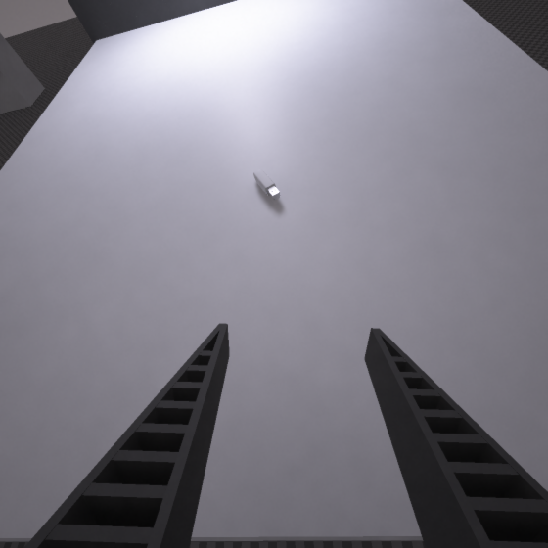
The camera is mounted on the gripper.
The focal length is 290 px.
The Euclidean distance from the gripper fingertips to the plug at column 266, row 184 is 0.209 m.
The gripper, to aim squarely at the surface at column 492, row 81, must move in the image up.
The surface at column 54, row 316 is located 0.263 m from the end effector's fingertips.
